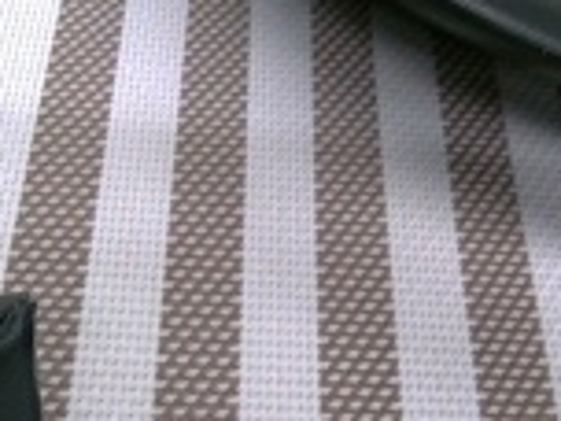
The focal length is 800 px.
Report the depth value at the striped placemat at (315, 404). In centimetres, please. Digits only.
10.9

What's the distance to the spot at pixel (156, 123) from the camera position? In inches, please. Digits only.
5.3

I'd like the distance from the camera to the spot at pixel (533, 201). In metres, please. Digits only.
0.133

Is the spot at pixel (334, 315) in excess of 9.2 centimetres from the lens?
yes

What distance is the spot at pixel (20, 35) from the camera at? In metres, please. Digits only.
0.144

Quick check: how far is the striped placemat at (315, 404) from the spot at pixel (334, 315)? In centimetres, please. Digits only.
1.4

